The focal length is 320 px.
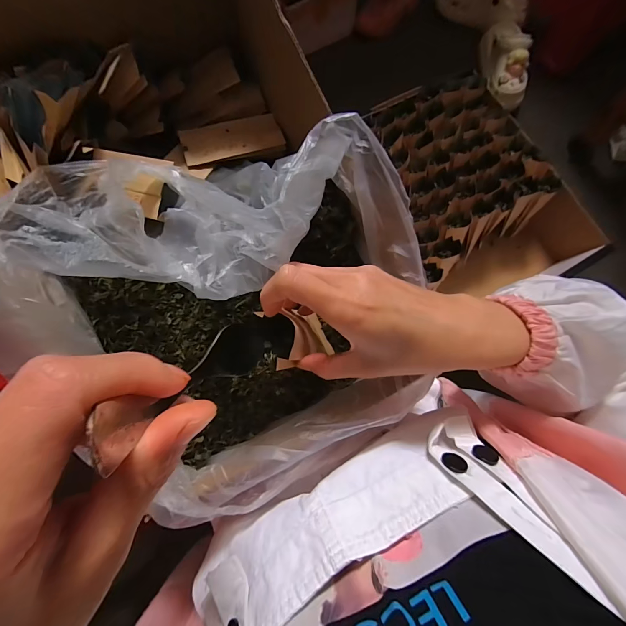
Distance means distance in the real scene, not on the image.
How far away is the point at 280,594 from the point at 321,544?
35 millimetres

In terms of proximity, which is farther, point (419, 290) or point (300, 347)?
point (300, 347)

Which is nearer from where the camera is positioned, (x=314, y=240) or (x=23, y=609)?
(x=23, y=609)

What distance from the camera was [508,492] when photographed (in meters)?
0.190

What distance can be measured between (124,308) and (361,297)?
211 millimetres

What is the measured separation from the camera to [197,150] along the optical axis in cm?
35.1

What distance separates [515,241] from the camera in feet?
1.904

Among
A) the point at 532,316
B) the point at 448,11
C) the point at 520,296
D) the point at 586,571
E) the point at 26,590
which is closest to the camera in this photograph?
the point at 26,590

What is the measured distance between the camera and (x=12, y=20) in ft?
0.961

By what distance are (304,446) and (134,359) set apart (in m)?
0.170

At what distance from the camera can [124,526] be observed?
0.095 m

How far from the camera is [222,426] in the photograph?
29.5 centimetres

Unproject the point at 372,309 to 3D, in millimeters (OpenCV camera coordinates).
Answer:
(36, -2, 193)

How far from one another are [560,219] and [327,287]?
530 mm

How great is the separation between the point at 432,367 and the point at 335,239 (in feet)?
0.492

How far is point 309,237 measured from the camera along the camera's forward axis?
0.978 feet

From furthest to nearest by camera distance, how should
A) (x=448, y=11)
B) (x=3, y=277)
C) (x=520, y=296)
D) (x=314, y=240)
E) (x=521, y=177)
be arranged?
(x=448, y=11)
(x=521, y=177)
(x=314, y=240)
(x=520, y=296)
(x=3, y=277)

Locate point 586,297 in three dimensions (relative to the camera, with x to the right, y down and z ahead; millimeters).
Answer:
(200, -11, 235)

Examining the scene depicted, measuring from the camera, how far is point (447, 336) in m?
0.199

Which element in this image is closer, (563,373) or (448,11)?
(563,373)

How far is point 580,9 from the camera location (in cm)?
81.7

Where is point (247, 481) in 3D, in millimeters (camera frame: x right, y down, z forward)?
(-48, 124, 237)

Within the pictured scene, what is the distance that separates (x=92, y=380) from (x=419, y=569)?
0.192 meters
